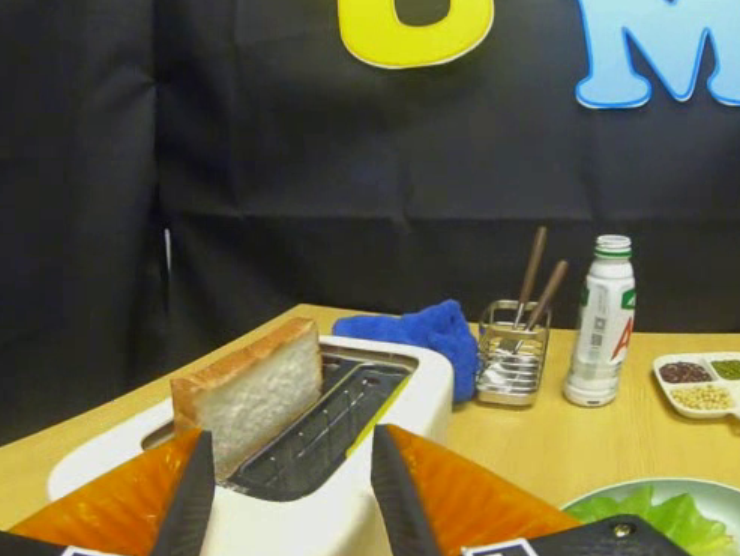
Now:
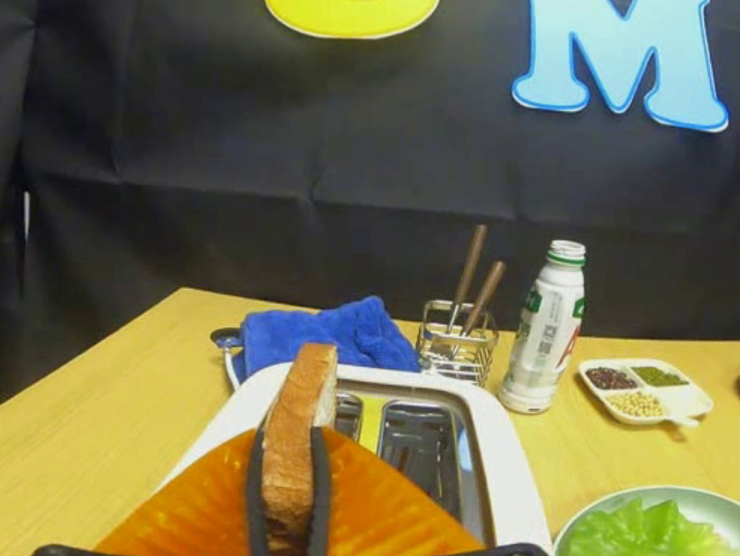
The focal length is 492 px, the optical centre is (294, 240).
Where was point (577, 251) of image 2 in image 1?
[621, 244]
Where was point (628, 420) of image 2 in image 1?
[687, 413]
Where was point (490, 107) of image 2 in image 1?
[558, 113]
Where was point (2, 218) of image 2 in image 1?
[144, 253]
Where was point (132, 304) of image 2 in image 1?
[253, 320]
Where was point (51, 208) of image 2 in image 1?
[188, 242]
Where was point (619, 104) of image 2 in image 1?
[682, 92]
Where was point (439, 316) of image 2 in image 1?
[505, 315]
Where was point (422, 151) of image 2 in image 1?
[500, 163]
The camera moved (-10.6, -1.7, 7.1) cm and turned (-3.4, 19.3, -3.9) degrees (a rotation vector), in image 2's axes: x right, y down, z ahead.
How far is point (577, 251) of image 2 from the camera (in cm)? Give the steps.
Same point in image 1: (621, 244)
Lens distortion: too large to triangulate
Depth ≈ 42.2 cm
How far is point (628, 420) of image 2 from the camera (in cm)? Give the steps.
Same point in image 1: (687, 413)
Lens distortion: too large to triangulate
Depth ≈ 40.6 cm
